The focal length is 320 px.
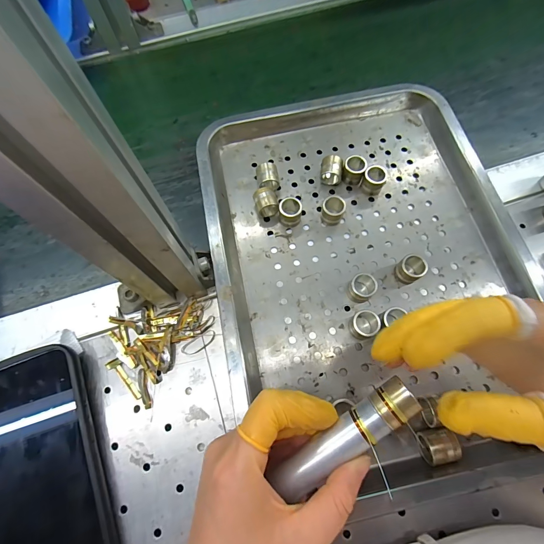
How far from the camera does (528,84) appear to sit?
1.147 ft

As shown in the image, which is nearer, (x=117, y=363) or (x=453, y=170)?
(x=117, y=363)

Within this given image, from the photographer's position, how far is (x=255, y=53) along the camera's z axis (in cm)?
37.7

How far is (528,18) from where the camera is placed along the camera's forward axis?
39.9 centimetres

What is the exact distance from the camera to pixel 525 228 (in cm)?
28.6

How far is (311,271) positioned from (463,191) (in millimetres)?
162

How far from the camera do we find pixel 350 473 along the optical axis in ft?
0.541

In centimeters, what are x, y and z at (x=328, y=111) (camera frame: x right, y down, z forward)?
(5.7, -16.4, 31.8)

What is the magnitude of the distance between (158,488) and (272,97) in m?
0.383

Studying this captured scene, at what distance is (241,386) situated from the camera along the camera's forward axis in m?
0.231

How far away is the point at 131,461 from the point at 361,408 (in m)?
0.171

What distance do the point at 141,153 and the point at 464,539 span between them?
403 mm

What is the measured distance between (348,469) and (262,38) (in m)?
0.457

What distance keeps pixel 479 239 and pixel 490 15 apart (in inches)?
13.55

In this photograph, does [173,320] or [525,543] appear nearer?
[525,543]

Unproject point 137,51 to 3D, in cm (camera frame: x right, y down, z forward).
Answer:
(-17.1, -28.2, 39.1)

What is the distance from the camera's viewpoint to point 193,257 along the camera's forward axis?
247 millimetres

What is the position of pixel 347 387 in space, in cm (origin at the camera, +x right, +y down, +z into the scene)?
(5.7, 8.7, 24.3)

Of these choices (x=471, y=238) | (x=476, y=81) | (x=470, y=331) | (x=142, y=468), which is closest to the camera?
(x=470, y=331)

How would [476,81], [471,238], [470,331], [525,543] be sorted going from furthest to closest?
[476,81]
[471,238]
[525,543]
[470,331]

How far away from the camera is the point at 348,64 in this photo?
36.9cm

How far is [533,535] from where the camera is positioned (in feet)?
0.596

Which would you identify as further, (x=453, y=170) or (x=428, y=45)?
(x=428, y=45)
